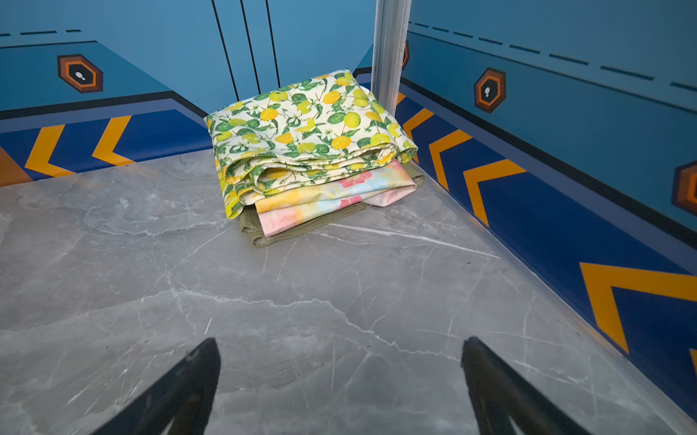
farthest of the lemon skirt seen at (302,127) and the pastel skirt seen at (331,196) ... The lemon skirt.
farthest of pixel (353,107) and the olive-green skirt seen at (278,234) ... Pixel (353,107).
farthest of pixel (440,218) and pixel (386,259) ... Pixel (440,218).
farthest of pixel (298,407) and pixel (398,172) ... Pixel (398,172).
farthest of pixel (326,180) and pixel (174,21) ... Pixel (174,21).
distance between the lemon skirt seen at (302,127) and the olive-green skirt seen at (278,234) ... 12.7 centimeters.
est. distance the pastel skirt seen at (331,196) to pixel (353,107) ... 12.1 centimeters.
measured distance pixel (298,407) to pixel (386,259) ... 13.6 centimeters.
